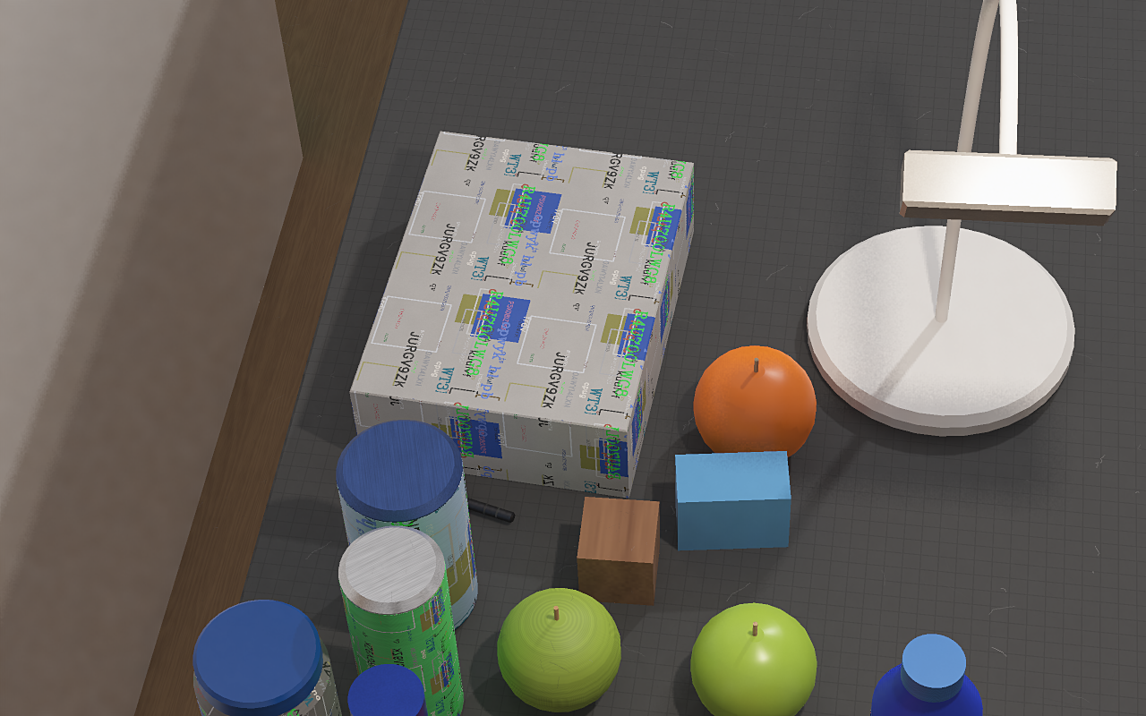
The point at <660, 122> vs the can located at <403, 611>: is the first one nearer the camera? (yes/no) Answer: no
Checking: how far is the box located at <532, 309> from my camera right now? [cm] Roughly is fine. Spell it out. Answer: one hundred thirty-six centimetres
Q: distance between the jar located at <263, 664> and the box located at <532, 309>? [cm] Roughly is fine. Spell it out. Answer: thirty centimetres
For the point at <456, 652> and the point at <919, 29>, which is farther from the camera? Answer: the point at <919, 29>
